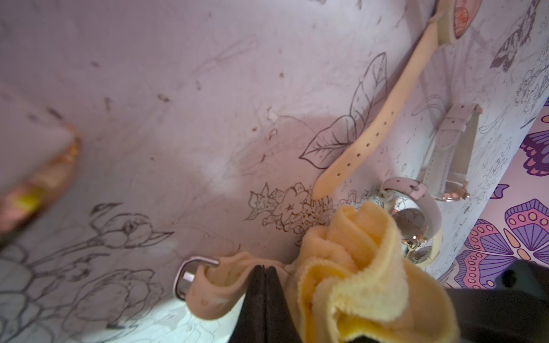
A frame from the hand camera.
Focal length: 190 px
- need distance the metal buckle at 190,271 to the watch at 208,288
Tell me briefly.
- approx 1.1 centimeters
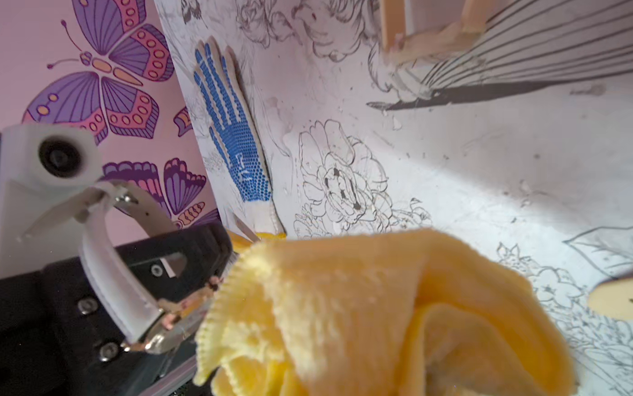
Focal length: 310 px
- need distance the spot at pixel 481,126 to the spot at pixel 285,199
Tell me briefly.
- approx 22.9 centimeters
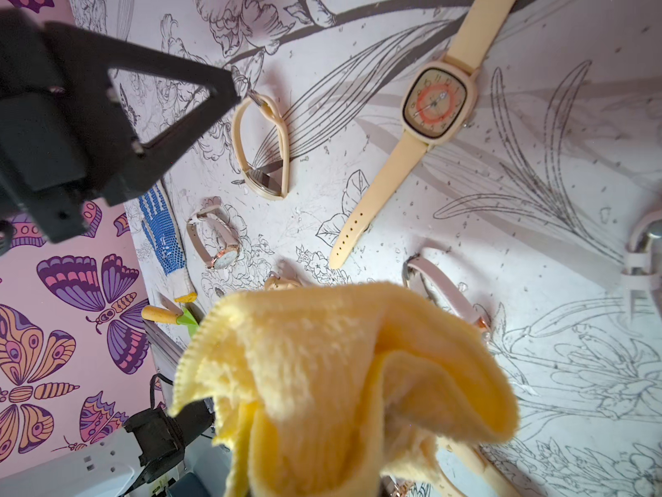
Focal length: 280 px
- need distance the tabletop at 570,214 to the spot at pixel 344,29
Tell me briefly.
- approx 15.4 centimeters
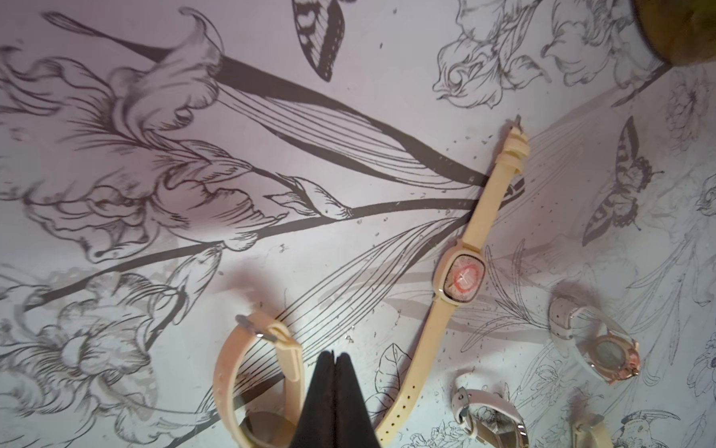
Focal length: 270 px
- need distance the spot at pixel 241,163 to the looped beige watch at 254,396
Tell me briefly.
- approx 12.0 centimeters
